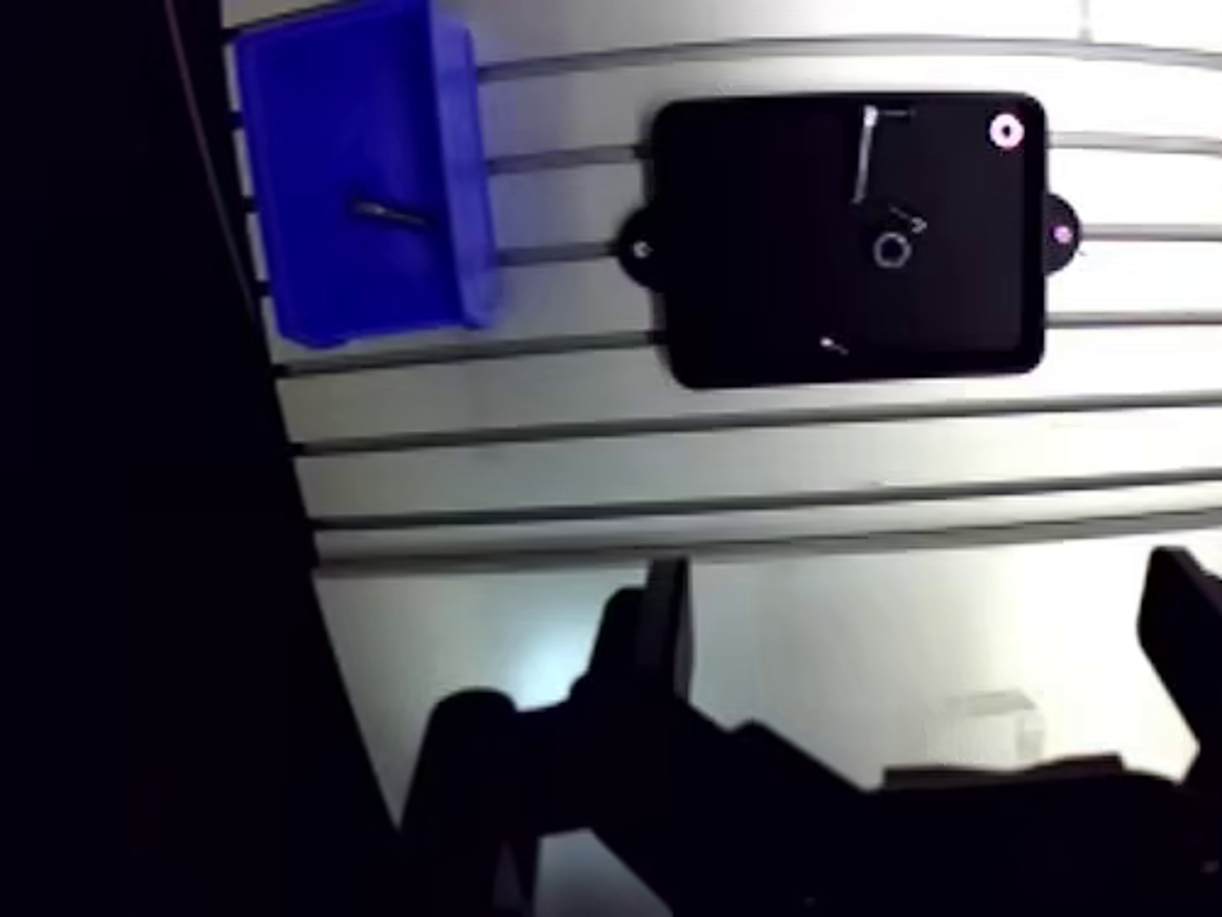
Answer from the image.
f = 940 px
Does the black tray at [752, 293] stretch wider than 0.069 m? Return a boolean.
True

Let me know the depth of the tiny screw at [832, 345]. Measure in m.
0.491 m

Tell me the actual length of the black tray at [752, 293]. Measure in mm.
244 mm

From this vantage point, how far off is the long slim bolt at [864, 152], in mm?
452 mm

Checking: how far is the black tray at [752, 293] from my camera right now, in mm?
481 mm

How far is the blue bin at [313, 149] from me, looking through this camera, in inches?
17.2 in

